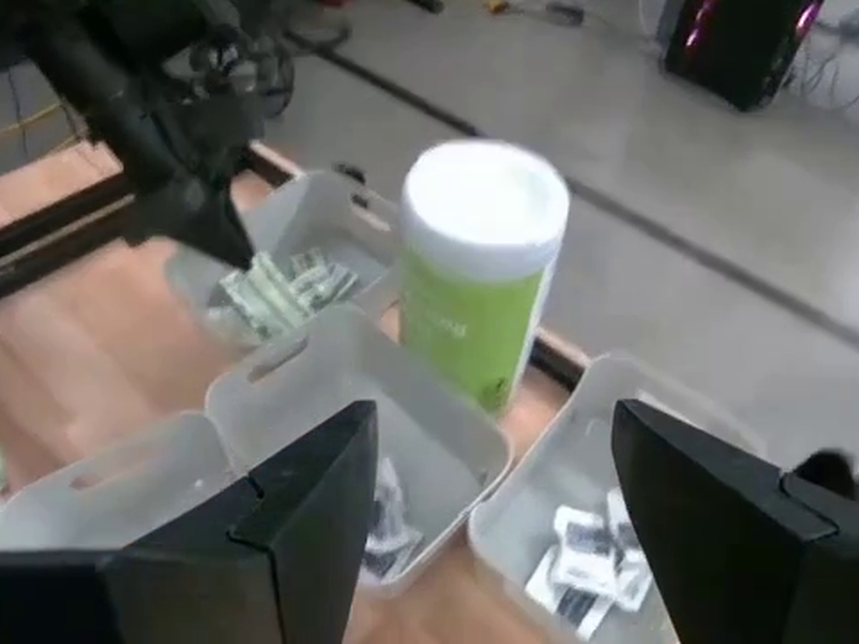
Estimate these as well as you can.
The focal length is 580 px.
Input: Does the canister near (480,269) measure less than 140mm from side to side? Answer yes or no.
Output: yes
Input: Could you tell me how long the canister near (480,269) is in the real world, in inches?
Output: 6.6
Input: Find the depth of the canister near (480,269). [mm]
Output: 344
